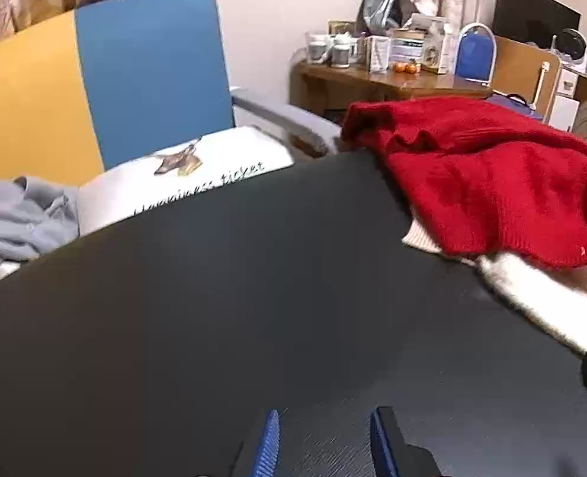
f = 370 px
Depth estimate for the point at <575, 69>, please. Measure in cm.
Maybe 151.7 centimetres.

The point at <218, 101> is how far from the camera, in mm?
Approximately 963 millimetres.

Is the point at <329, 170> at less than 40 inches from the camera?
Yes

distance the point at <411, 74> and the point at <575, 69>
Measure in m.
Looks like 1.322 metres.

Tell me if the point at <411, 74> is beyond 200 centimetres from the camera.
No

